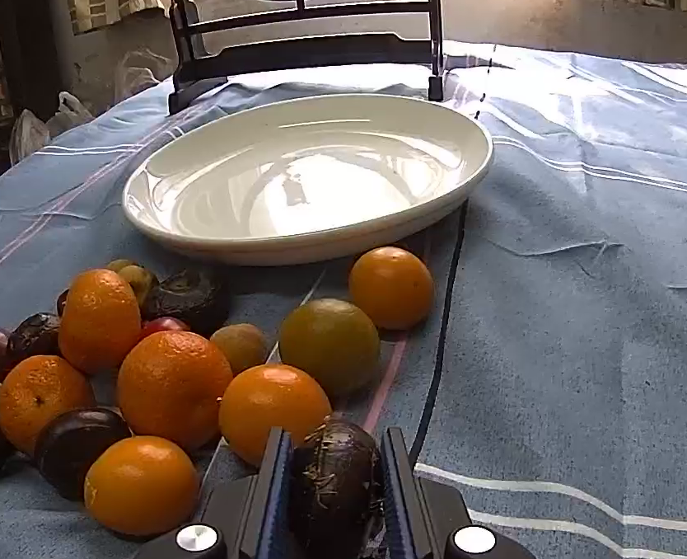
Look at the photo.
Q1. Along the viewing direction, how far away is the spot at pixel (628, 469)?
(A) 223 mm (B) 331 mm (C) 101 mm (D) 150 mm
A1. (D)

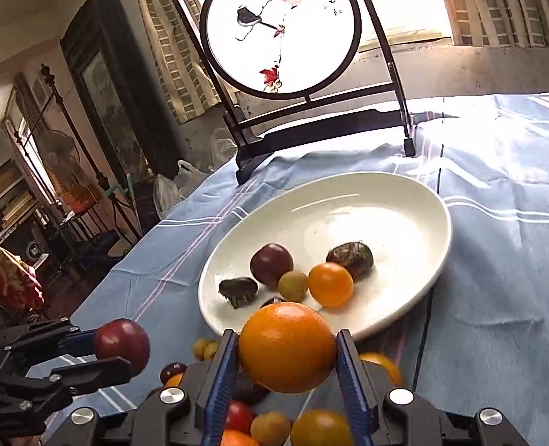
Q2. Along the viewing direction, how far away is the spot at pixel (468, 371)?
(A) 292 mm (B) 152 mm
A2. (B)

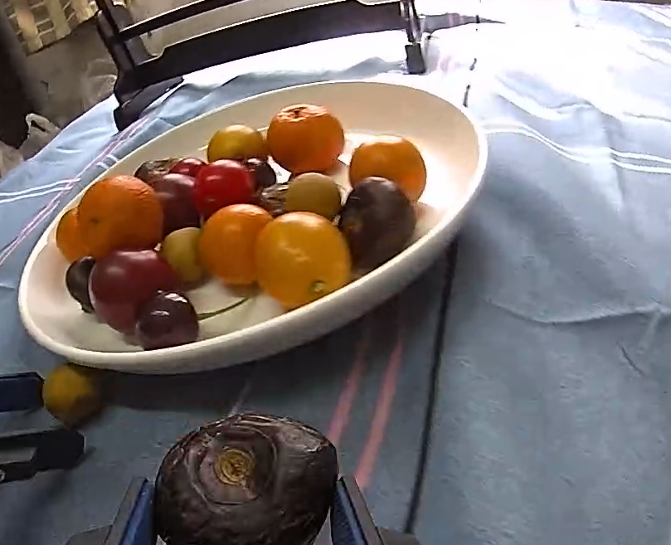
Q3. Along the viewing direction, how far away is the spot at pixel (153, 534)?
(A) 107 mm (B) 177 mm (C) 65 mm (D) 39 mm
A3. (A)

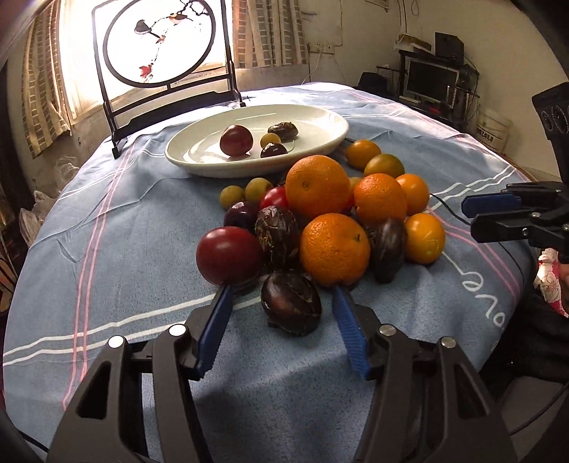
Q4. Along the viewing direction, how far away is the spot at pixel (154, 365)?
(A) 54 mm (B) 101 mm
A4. (A)

